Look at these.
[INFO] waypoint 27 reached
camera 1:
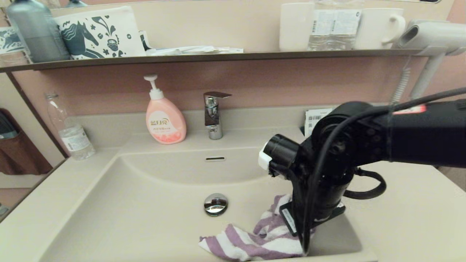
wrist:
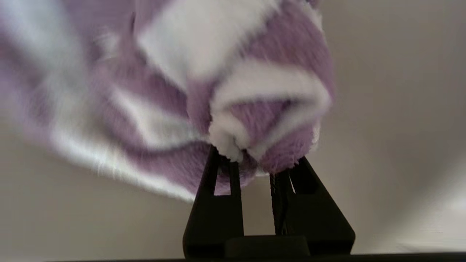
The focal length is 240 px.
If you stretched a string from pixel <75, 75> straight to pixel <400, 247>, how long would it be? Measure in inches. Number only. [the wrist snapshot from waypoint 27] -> 13.2
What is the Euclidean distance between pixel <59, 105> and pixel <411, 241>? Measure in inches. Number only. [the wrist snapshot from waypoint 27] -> 13.5
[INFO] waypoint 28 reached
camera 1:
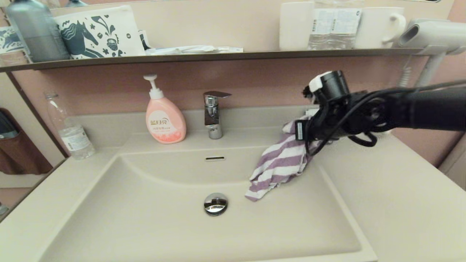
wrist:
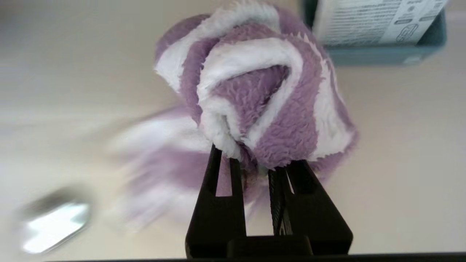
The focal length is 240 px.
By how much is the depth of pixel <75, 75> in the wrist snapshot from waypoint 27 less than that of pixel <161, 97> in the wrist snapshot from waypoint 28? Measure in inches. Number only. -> 2.1
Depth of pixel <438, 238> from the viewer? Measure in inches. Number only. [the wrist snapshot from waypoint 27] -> 9.7
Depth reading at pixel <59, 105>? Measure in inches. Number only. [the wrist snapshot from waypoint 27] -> 5.8
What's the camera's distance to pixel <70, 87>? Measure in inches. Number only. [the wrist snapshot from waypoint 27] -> 5.7
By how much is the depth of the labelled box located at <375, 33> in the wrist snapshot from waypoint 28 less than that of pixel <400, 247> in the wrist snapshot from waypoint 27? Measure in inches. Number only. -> 1.9
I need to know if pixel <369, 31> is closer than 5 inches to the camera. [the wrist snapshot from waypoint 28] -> no
